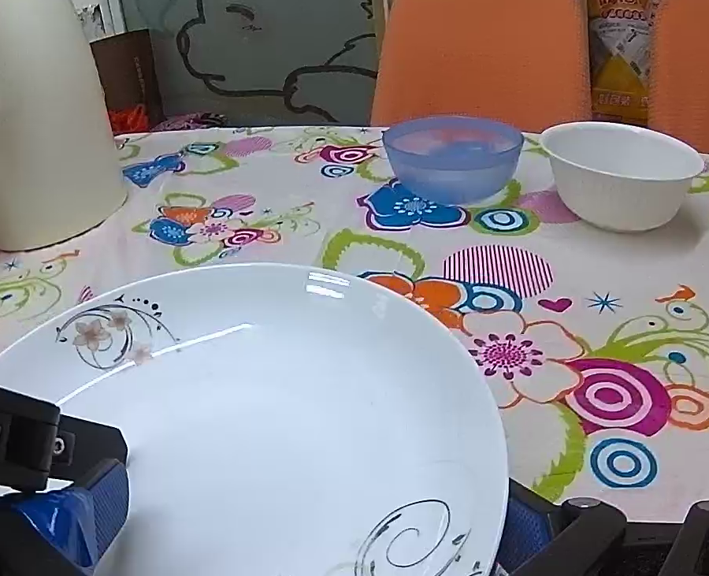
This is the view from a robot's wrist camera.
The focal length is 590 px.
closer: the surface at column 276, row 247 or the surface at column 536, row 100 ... the surface at column 276, row 247
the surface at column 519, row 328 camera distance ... 0.280 m
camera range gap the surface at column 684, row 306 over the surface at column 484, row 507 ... 0.173 m
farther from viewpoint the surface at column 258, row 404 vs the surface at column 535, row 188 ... the surface at column 535, row 188
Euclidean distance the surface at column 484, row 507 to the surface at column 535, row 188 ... 0.350 m
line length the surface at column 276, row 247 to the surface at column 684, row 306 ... 0.247 m
